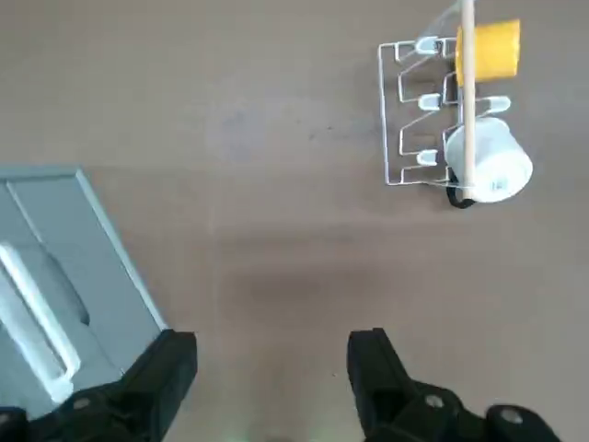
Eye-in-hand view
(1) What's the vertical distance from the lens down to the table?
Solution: around 61.5 centimetres
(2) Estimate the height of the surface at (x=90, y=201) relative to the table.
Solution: around 1.5 centimetres
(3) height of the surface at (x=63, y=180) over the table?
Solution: around 5.2 centimetres
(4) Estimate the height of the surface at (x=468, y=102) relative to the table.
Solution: around 16.9 centimetres
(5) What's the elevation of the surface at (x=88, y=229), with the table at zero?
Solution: around 5.4 centimetres
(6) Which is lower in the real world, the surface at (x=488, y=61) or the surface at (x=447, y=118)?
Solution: the surface at (x=447, y=118)
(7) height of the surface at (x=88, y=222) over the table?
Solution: around 4.5 centimetres
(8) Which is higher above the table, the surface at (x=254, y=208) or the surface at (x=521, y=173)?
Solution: the surface at (x=521, y=173)
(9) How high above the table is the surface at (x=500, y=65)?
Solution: around 15.1 centimetres
